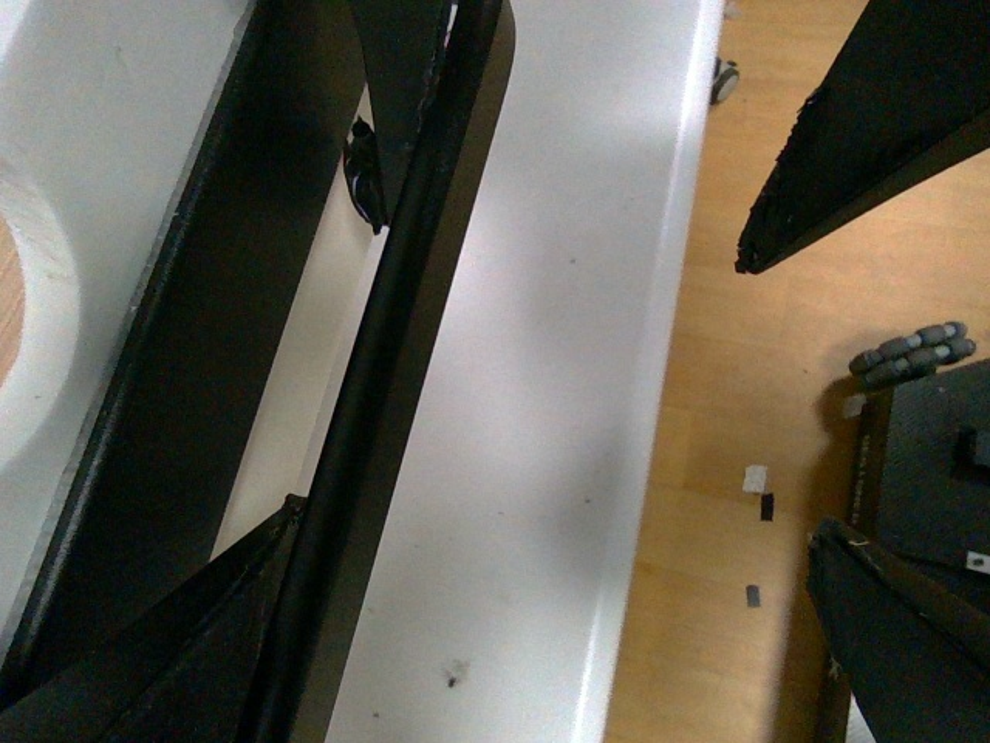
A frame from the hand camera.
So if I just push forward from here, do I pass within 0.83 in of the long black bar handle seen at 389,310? no
